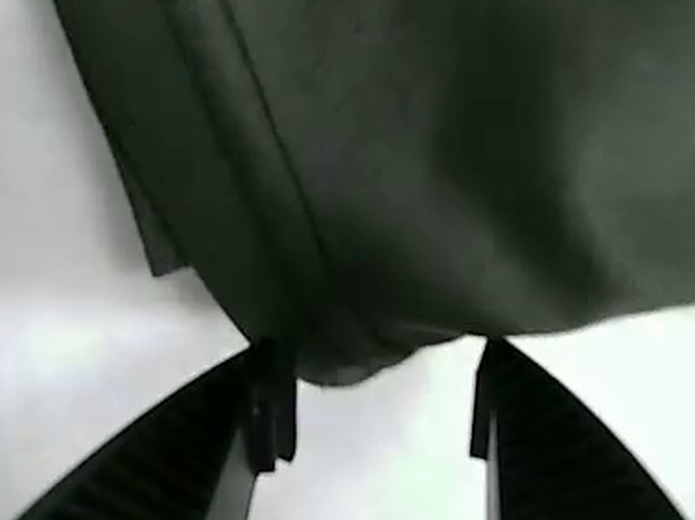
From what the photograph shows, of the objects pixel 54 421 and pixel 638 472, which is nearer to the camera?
pixel 638 472

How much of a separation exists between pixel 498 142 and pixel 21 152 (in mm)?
70

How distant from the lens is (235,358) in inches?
4.88

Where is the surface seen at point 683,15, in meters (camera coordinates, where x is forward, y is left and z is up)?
(0.117, -0.047, 0.034)

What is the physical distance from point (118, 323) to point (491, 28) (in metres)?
0.073

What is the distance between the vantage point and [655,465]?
0.507ft

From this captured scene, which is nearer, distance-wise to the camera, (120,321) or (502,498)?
(502,498)

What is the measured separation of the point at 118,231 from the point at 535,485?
0.071m

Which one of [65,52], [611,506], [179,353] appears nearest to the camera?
[611,506]

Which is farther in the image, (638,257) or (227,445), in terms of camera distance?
(638,257)

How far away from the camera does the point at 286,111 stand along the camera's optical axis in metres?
0.120

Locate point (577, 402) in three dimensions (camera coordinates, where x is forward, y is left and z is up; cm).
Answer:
(11.1, -3.0, -1.9)

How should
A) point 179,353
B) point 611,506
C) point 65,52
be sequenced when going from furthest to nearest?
point 179,353 > point 65,52 > point 611,506

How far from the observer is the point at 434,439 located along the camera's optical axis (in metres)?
0.149

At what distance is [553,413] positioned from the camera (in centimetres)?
10.9

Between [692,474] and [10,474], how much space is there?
4.87 inches

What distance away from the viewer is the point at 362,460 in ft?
0.493

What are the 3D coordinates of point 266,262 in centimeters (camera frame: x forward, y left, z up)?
(13.0, 1.3, 0.0)

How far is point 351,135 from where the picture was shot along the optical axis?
122mm

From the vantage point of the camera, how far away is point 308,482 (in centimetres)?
15.2

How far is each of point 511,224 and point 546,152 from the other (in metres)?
0.012

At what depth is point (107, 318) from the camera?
0.437 ft
